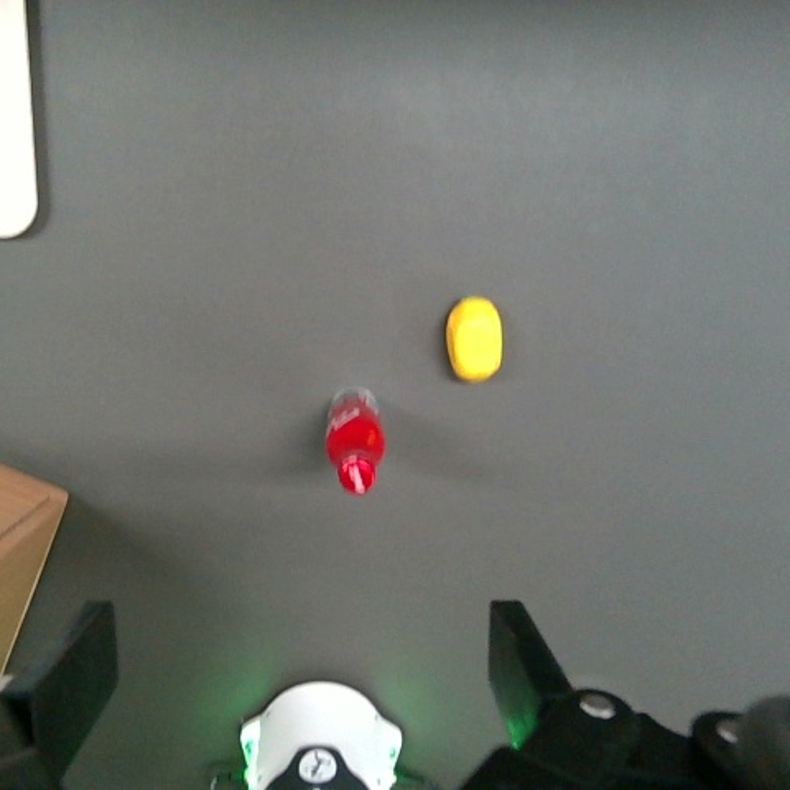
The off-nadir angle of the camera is 15 deg.
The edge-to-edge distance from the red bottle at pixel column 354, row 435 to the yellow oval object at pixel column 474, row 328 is 0.081 m.
